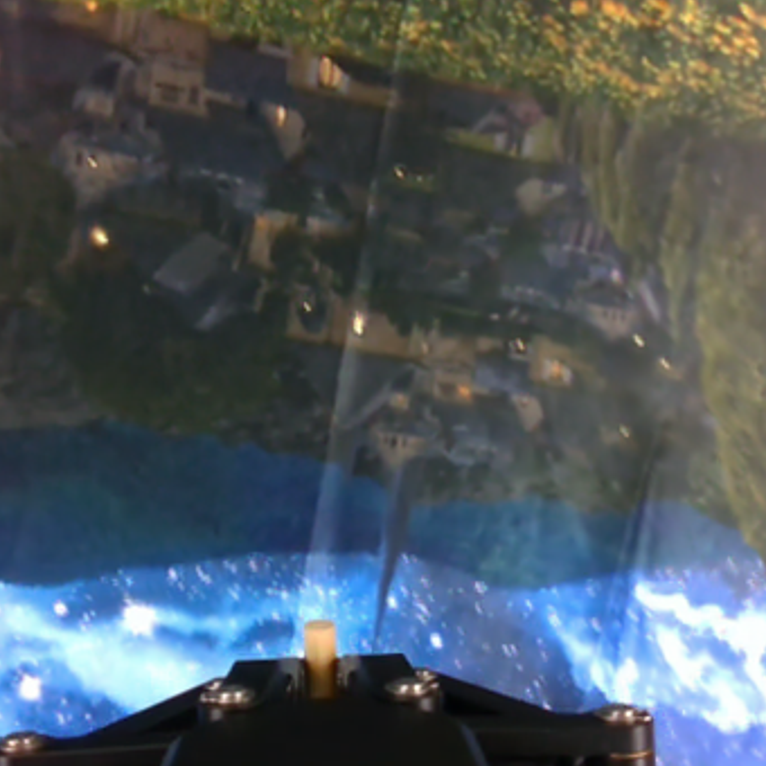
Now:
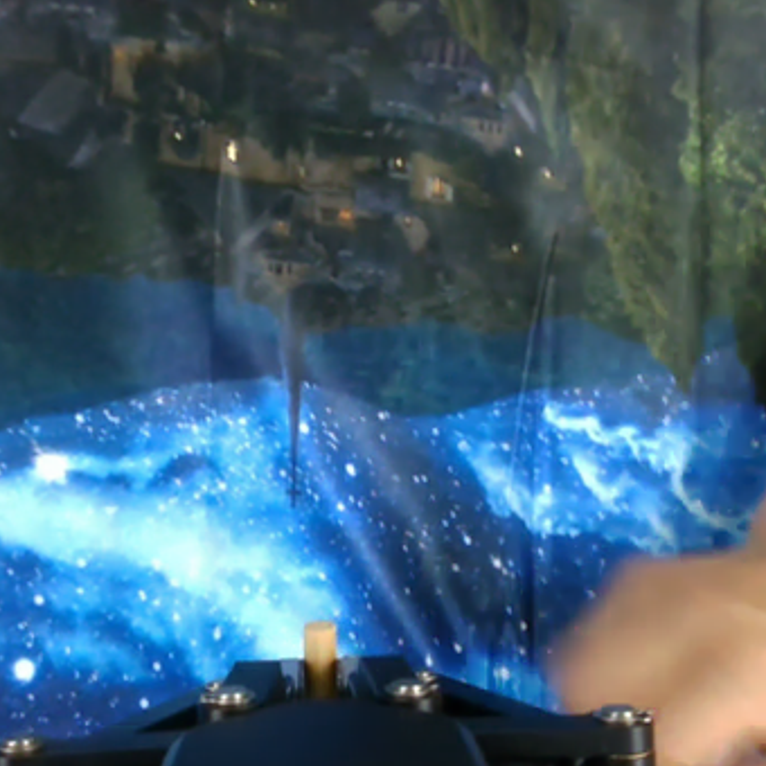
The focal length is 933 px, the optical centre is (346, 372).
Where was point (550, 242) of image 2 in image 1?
[660, 428]
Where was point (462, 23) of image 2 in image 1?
[604, 207]
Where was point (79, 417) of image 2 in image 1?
[173, 573]
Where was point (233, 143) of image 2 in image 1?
[361, 316]
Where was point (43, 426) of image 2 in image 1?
[136, 579]
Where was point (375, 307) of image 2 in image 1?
[483, 483]
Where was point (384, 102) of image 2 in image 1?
[512, 287]
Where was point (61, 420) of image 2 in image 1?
[155, 574]
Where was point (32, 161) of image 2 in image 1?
[158, 312]
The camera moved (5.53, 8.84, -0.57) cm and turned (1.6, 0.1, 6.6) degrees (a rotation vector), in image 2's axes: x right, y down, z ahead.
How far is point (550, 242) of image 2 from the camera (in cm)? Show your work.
In image 1: (660, 428)
Lens distortion: small
Without the rotation = (660, 428) rotated by (-1.6, -0.1, -6.6) degrees = (665, 418)
Shift in y = 418 - 242 = 176 px
Pixels from centre = 418 - 372 = 46 px
Depth = (focal length * move down - pixels from centre * move ahead) / shift = (933 * 8.84 - 46 * (-0.57)) / 176 = (8247.72 - (-26.22)) / 176 = 8273.94 / 176 = 47.0 cm
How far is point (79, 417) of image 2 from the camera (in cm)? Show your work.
In image 1: (173, 573)
Lens distortion: small
Without the rotation = (173, 573) rotated by (-1.6, -0.1, -6.6) degrees = (196, 619)
Shift in y = 619 - 417 = 202 px
Pixels from centre = 619 - 372 = 247 px
Depth = (focal length * move down - pixels from centre * move ahead) / shift = (933 * 8.84 - 247 * (-0.57)) / 202 = (8247.72 - (-140.79)) / 202 = 8388.51 / 202 = 41.5 cm
